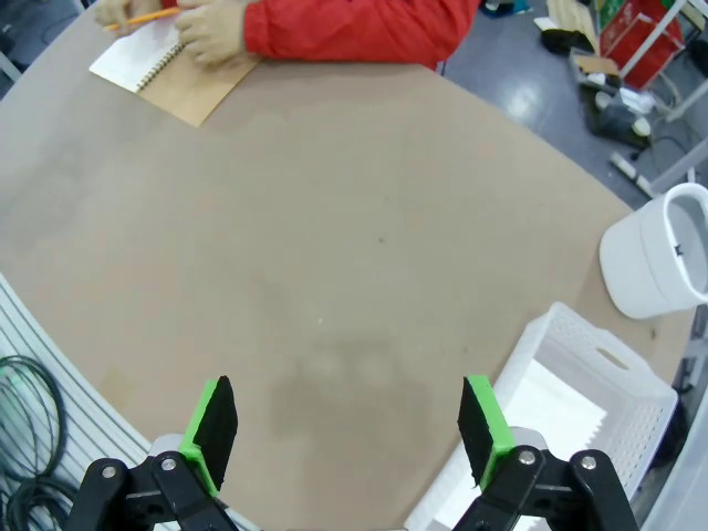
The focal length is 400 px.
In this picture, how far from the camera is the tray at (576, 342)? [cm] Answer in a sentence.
The camera is 39 centimeters from the tray at (576, 342).
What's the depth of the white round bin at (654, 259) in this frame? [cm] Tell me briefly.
Depth: 34 centimeters.
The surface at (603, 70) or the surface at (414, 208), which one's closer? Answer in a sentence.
The nearer one is the surface at (414, 208).
